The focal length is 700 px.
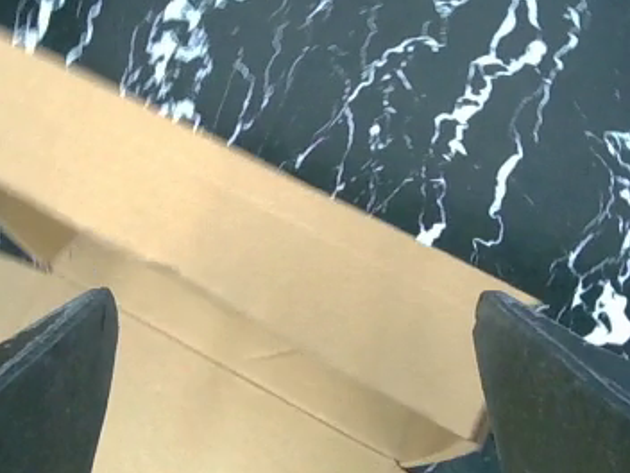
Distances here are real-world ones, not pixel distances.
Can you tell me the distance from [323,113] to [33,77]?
0.231m

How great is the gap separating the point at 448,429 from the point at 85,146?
17.9 cm

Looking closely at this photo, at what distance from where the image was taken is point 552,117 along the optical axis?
1.591 ft

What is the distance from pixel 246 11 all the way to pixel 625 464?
47.8 cm

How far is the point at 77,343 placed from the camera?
4.80 inches

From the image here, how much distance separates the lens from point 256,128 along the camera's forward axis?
48.4 centimetres

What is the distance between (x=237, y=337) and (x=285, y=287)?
18.4 centimetres

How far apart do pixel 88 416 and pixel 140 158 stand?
170 mm

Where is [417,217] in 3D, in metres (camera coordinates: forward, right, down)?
(0.465, 0.068, -0.013)

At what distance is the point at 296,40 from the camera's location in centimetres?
50.3

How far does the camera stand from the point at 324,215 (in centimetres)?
27.6

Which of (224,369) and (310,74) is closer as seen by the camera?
(224,369)

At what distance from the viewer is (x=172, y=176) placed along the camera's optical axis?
0.280 meters

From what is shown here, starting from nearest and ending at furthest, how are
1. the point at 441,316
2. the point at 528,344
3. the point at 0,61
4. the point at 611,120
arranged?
1. the point at 528,344
2. the point at 441,316
3. the point at 0,61
4. the point at 611,120

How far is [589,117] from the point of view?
19.09 inches

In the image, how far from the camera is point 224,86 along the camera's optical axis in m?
0.493

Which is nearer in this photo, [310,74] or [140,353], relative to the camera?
[140,353]

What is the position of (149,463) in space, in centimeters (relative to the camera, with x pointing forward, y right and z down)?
(42.2, -9.9, 13.6)

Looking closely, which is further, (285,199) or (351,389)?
(351,389)

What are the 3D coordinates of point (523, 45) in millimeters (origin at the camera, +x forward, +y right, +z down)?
(501, 149, -137)

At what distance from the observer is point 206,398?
43.1 cm

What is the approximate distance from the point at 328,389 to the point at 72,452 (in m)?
0.321

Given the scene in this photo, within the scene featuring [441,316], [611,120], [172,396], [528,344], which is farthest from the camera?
[611,120]
